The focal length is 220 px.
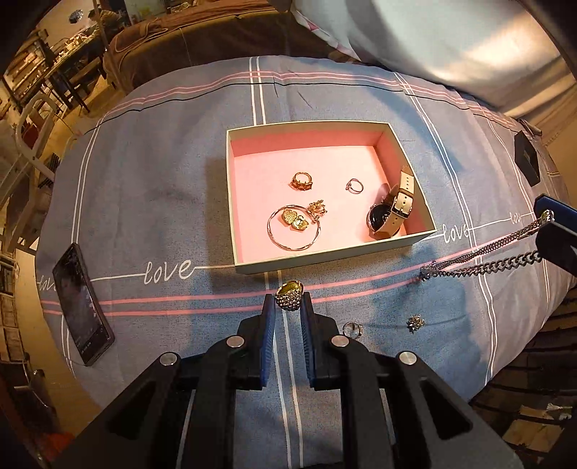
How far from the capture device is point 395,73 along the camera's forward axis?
338mm

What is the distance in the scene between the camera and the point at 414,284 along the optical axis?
0.22m

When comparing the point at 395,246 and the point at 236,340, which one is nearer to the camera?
the point at 236,340

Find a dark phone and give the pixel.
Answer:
[81,303]

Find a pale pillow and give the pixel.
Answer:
(451,47)

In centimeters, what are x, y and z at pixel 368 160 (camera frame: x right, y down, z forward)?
(10.6, -10.9, 26.6)

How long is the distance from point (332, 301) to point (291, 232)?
0.273ft

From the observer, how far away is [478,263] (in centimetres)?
24.3

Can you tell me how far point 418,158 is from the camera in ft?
0.90

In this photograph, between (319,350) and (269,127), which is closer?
(319,350)

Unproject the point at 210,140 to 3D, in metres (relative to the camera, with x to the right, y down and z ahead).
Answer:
(-0.104, -0.136, 0.259)

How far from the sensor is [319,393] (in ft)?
0.60

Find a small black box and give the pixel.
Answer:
[527, 159]

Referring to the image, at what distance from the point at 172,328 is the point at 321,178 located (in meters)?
0.24

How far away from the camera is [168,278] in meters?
0.21

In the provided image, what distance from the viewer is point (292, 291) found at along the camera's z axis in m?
0.12

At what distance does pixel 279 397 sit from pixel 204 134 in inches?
12.95

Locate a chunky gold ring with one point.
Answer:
(289, 295)

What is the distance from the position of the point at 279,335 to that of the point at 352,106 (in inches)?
13.12

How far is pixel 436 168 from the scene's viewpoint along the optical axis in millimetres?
273

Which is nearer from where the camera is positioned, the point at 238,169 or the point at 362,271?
the point at 362,271

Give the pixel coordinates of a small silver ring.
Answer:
(352, 329)

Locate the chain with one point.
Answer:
[494,266]
